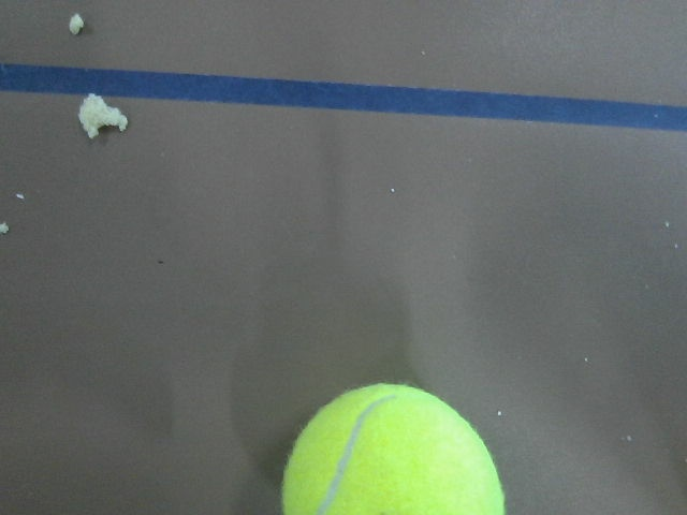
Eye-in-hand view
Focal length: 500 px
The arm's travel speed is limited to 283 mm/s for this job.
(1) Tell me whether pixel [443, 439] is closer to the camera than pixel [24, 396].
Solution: Yes.
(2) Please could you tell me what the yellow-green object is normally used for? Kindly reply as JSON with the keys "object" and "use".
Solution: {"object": "tennis ball", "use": "playing tennis"}
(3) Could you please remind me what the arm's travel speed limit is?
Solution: 283 mm/s
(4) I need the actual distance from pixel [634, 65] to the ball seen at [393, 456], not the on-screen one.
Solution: 173mm.
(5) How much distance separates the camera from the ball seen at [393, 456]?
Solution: 134mm.
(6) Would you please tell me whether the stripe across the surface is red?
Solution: No, it's blue.
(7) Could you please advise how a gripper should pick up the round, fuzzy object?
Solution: Grip it gently but firmly on opposite sides around its middle so that it doesn't roll away.
